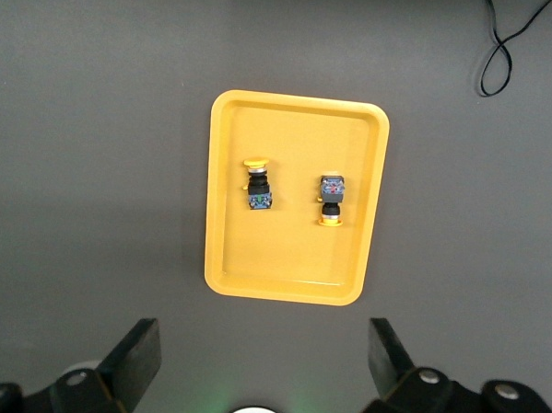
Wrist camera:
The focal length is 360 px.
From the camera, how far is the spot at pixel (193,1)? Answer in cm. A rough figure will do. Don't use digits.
Fifty-two centimetres
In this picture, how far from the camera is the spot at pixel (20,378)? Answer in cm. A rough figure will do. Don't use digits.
Seventy centimetres
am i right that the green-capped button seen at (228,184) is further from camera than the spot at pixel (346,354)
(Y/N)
Green-capped button not visible
